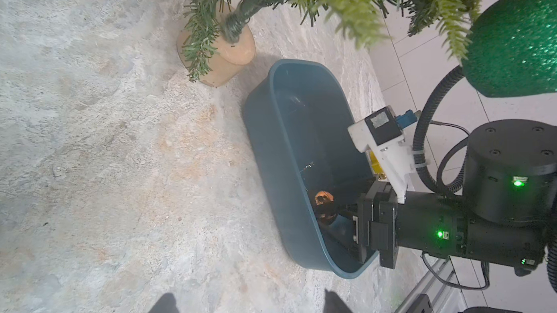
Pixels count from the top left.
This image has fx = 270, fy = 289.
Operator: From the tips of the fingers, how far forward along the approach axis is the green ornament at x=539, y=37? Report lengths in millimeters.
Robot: 94 millimeters
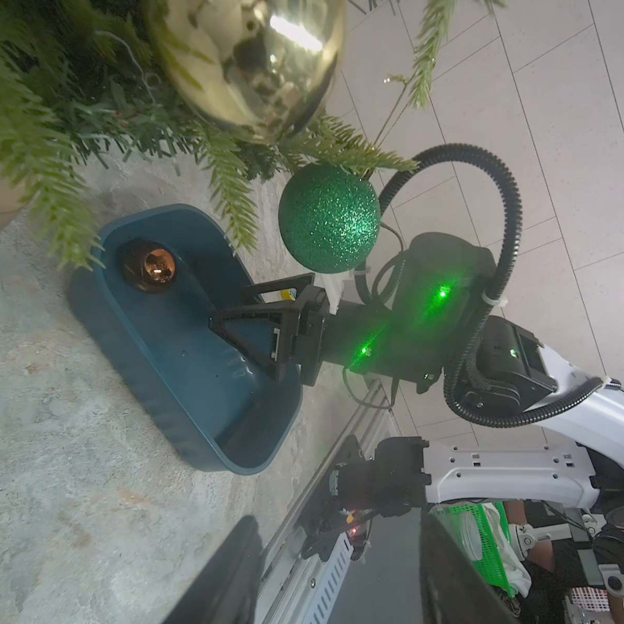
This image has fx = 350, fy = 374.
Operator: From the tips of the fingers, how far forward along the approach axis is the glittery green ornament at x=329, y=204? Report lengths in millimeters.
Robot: 118 millimeters
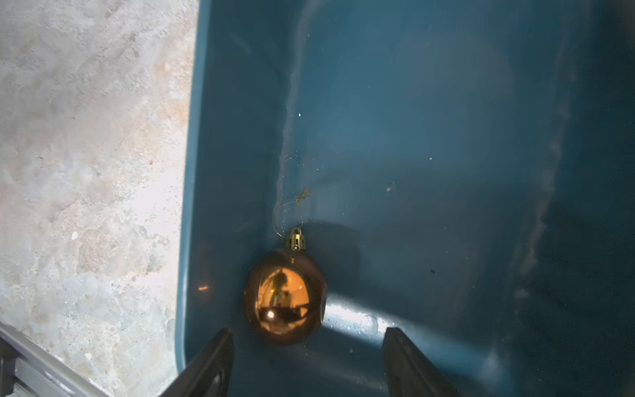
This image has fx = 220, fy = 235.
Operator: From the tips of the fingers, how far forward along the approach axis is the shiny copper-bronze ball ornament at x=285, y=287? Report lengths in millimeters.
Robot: 27 millimeters
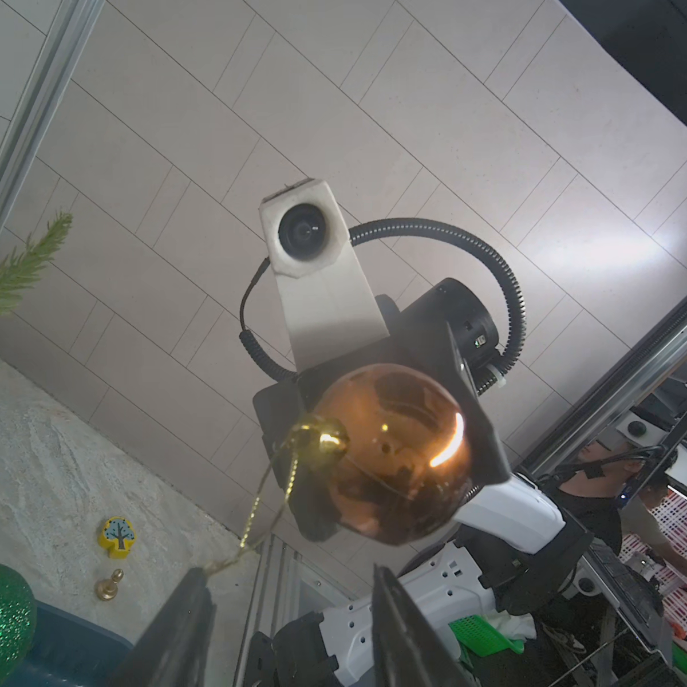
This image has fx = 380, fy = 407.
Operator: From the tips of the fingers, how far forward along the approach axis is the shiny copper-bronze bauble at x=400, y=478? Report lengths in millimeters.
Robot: 13 millimeters
